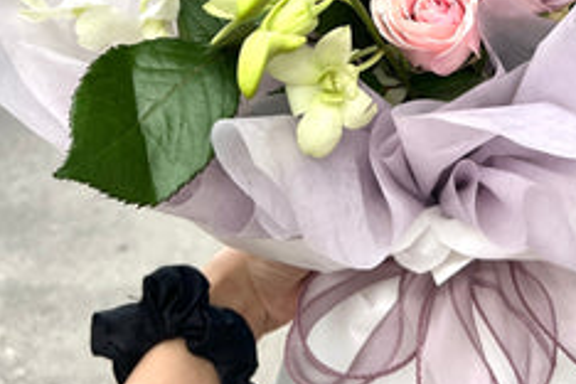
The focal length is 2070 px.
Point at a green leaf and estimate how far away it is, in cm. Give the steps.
Location: (148, 119)
Opposite edges: (84, 180), (215, 52)
Size in the image = sqrt((215 - 84)**2 + (180 - 52)**2) = 183 px
True size ~ 8.6 cm
Distance from the camera = focal length * true size / size in the image = 2070 * 8.6 / 183 = 97.3 cm
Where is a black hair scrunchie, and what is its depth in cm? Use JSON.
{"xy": [200, 336], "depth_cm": 110.4}
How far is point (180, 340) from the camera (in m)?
1.10
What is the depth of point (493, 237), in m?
1.01
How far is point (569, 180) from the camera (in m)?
0.99
